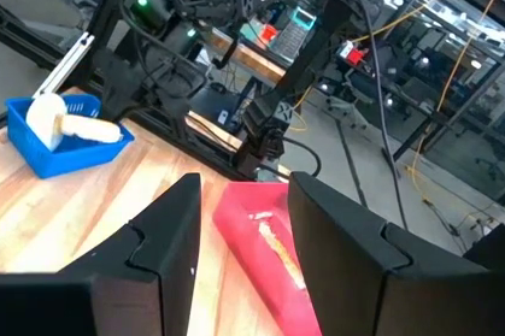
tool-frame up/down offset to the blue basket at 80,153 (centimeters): 15.4 down
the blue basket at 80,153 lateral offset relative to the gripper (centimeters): 18.8 to the left
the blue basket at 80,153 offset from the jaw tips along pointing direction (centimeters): 37.5
